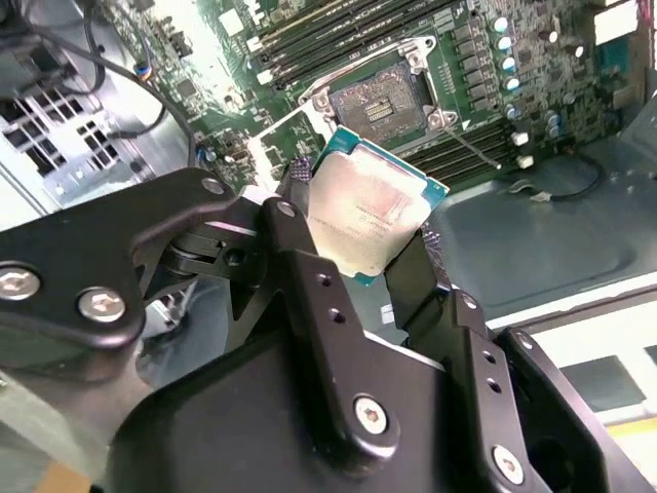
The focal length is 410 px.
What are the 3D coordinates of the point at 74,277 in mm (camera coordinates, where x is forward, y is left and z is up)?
(62, 39, -5)

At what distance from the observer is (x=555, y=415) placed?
92mm

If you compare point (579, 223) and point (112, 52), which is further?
point (112, 52)

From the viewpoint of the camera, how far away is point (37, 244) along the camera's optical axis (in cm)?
6.4

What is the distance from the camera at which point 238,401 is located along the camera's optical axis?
0.199ft

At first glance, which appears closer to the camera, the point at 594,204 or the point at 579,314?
the point at 579,314

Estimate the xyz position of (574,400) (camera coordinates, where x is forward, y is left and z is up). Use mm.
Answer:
(95, -58, -36)

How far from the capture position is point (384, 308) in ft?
0.896

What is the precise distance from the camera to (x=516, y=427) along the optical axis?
0.076m

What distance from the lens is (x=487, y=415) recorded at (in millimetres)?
75

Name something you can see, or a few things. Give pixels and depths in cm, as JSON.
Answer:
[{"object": "thin locking lever", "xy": [473, 150], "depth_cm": 31.4}, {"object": "cpu", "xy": [375, 205], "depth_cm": 14.2}]

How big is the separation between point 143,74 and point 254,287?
0.761 ft

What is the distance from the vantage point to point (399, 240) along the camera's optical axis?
0.492 ft

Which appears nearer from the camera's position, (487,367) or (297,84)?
(487,367)

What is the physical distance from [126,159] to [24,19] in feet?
0.400

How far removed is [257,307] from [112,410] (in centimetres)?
4.0

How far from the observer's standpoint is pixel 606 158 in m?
0.286

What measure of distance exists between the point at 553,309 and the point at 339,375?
186 mm
